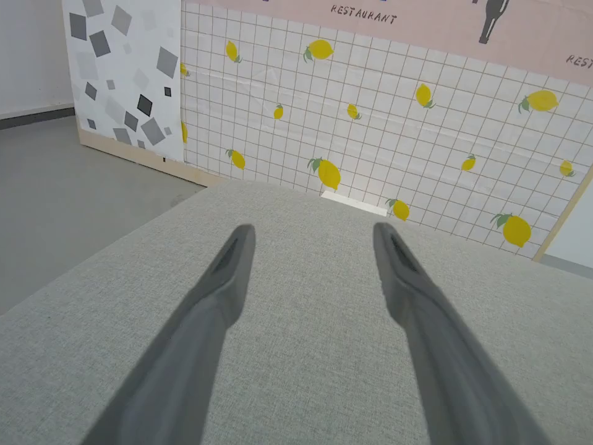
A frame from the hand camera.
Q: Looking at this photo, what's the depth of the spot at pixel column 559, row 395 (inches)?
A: 9.4 inches
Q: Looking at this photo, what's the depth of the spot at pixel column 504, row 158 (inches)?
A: 32.2 inches
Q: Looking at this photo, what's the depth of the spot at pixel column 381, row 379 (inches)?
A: 9.3 inches
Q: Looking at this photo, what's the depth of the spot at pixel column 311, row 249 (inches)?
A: 14.5 inches
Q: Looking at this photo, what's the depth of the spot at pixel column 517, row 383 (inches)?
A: 9.6 inches
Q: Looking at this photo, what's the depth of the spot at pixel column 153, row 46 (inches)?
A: 40.1 inches
